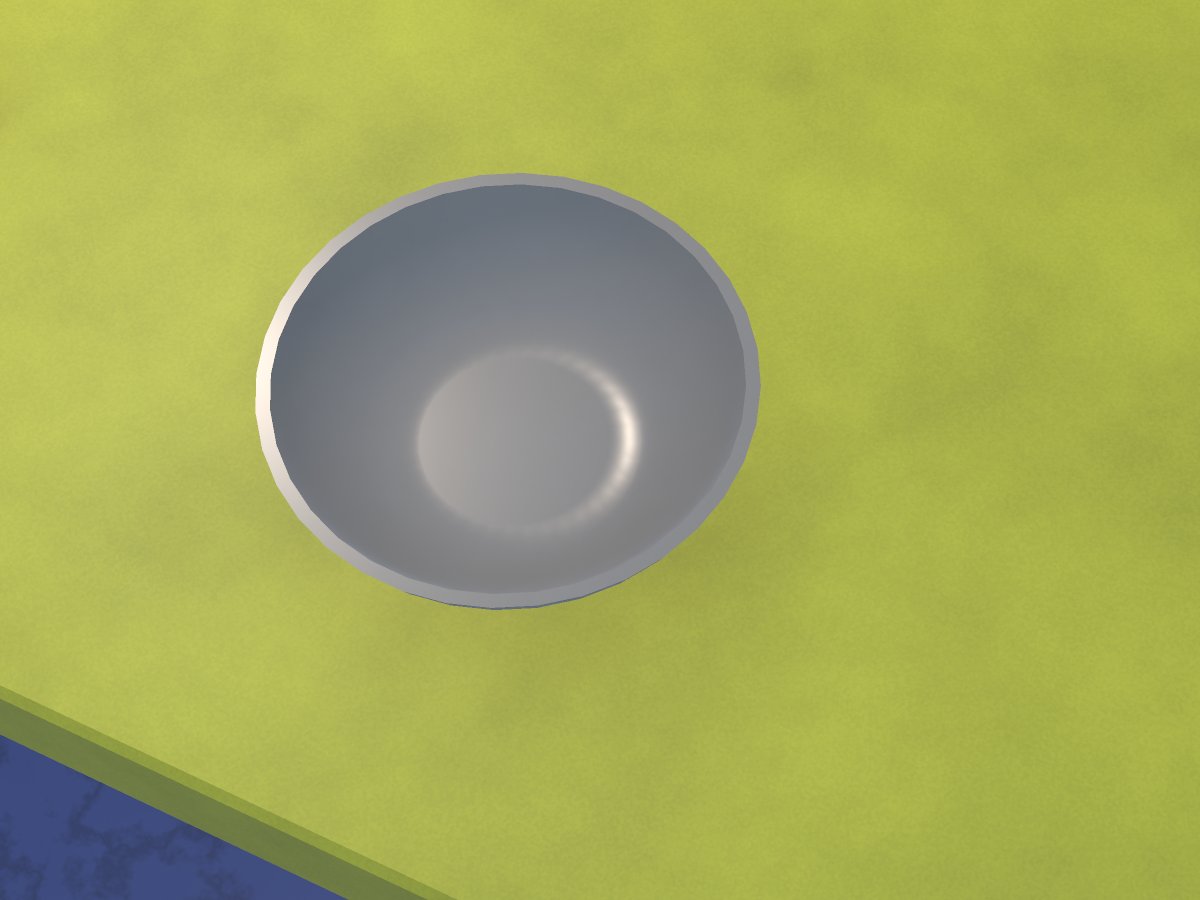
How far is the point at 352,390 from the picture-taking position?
54.3cm

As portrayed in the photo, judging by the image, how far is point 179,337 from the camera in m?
0.56

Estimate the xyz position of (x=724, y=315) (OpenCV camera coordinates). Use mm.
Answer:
(26, -28, 530)

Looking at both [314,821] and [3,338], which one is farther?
[3,338]

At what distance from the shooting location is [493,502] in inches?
21.06

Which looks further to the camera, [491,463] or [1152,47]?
[1152,47]

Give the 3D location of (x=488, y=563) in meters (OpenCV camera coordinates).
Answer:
(-0.023, 0.023, 0.525)

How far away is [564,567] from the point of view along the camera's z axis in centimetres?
52.2

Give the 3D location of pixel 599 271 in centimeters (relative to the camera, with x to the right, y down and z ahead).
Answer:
(0.0, -3.9, 55.0)

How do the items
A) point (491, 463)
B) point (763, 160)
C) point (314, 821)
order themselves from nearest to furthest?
point (314, 821) → point (491, 463) → point (763, 160)

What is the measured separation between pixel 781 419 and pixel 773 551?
32 mm

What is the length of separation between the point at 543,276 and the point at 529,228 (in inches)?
0.44

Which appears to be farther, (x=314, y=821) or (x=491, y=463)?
(x=491, y=463)

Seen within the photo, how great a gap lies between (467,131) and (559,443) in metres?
0.09

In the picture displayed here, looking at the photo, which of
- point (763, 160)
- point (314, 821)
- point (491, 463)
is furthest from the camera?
point (763, 160)

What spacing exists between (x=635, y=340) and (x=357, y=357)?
0.06 metres

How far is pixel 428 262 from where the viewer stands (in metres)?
0.55

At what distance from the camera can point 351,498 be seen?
0.53m

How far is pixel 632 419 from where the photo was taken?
0.54 meters

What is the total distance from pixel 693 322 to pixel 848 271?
0.05m

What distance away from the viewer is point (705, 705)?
515 mm

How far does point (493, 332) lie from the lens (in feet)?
1.82

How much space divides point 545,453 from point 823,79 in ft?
0.39
